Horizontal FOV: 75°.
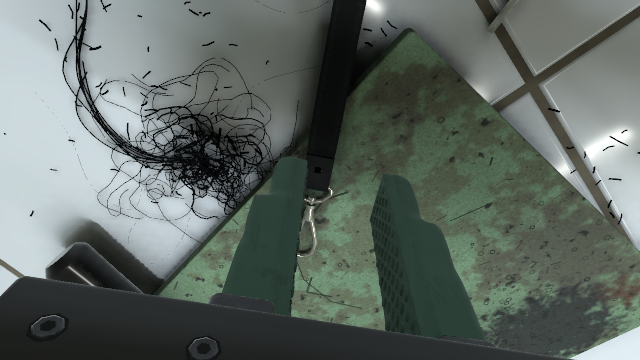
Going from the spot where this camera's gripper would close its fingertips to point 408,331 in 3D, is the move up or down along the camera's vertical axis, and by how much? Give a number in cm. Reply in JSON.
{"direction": "down", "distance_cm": 3.0}

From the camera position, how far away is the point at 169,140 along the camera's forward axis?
21.4 centimetres

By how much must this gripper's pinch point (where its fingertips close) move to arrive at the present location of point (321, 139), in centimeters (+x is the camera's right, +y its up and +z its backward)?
(-0.7, 2.2, -4.0)

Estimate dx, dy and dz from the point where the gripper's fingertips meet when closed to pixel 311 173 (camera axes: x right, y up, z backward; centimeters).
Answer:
(-1.1, 0.7, -4.8)

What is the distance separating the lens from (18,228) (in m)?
0.242

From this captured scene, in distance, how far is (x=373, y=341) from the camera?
63 mm

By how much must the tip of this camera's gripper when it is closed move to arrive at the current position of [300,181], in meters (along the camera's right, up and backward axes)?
(-0.013, 0.003, 0.021)

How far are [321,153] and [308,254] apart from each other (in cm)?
6.0

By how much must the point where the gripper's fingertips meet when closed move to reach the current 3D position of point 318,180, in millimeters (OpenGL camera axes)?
(-8, 3, -50)

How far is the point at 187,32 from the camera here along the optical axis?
0.619 feet

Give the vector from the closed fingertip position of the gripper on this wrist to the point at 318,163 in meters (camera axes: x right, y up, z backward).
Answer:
(-0.008, 0.011, -0.045)

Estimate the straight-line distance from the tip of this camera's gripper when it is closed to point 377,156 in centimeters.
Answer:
5.5

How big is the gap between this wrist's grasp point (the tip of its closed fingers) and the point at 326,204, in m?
0.063

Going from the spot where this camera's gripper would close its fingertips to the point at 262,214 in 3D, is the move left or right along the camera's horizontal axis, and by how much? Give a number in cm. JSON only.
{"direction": "left", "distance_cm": 2.3}

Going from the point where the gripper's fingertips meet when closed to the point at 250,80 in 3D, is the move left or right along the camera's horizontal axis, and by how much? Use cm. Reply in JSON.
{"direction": "left", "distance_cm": 4.0}

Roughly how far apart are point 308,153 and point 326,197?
0.084ft

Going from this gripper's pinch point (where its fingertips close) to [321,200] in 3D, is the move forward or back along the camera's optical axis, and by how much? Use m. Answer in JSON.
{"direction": "forward", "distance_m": 0.057}

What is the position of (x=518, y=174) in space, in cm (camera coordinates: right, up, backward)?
(9.7, 0.3, -20.3)

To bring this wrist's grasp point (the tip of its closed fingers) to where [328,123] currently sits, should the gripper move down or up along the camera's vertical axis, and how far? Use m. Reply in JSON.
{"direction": "up", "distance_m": 0.029}
